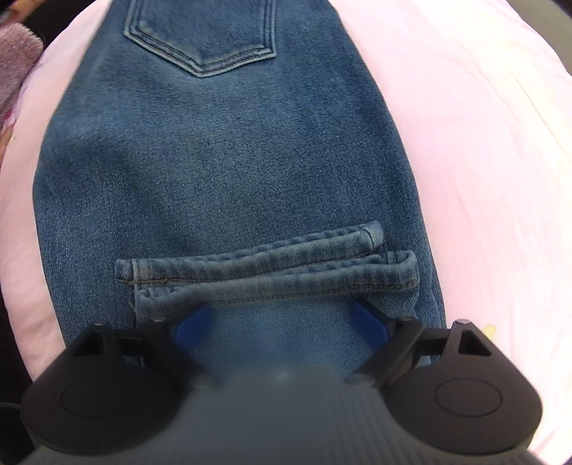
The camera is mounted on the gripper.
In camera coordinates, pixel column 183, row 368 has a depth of 2.4 inches.
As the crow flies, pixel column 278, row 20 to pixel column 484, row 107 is 8.6 inches.
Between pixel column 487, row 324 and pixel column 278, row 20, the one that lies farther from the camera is pixel column 278, row 20.
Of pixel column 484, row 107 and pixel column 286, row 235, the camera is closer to pixel column 286, row 235.
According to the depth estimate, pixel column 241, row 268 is 5.5 inches from the camera.
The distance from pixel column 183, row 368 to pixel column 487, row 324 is 7.8 inches.
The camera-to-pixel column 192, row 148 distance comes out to 5.9 inches.
